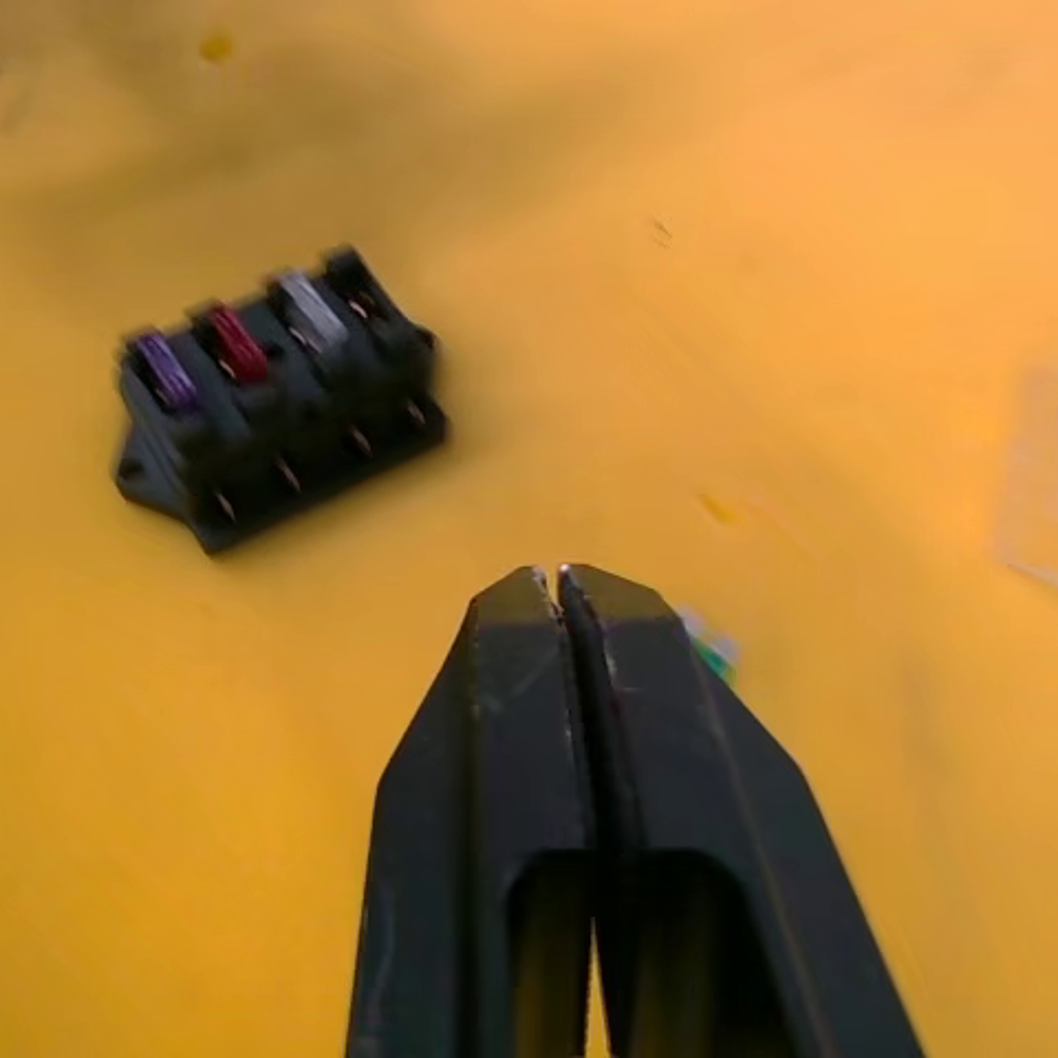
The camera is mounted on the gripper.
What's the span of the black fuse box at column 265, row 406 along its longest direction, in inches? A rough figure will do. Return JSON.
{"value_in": 3}
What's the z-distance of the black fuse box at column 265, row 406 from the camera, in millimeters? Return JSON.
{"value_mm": 179}
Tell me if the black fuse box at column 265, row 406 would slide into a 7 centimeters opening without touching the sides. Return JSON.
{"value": true}
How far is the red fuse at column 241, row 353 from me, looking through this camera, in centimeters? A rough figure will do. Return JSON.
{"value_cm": 18}
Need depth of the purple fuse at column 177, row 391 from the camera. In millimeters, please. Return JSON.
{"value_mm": 176}
